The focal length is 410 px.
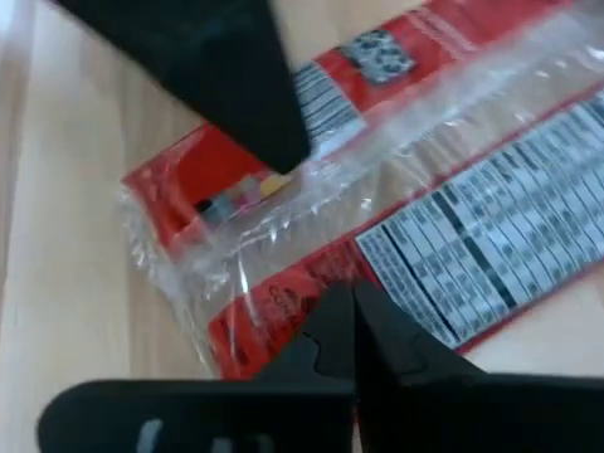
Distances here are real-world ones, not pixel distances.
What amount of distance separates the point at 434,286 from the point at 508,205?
0.027 m

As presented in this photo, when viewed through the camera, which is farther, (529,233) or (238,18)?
(529,233)

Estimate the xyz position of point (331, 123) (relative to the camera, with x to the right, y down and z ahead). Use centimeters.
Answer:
(0.8, -2.7, 11.0)

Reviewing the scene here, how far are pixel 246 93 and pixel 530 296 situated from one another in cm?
7.7

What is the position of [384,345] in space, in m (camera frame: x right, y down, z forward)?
(0.014, 0.020, 0.070)

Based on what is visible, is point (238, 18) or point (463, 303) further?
point (463, 303)

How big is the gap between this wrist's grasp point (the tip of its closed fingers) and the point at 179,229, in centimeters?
4.9

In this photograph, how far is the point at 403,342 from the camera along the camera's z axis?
0.071m

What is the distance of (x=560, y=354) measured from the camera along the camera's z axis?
9.4cm

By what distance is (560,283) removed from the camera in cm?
9.5

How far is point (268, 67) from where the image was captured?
7.7 cm

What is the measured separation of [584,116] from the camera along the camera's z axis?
0.334 feet

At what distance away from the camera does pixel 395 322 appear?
0.259 feet

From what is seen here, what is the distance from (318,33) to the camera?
143 millimetres

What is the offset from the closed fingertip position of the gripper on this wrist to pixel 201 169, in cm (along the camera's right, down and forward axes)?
(-4.0, -3.5, 0.5)

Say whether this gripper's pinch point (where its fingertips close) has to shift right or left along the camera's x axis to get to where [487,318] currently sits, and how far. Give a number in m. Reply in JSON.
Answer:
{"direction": "right", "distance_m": 0.030}

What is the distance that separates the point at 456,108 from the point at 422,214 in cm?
3.1

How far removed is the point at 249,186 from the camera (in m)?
0.109

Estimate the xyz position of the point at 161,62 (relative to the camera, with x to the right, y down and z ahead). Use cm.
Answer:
(-2.4, -2.8, 7.1)

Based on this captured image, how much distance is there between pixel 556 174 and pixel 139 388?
0.337 feet

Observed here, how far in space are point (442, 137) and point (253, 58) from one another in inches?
2.16

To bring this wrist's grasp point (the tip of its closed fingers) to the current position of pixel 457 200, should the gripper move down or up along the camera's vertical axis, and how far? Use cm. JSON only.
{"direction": "up", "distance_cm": 2.6}

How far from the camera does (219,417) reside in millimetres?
35

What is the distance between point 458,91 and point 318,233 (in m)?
0.053
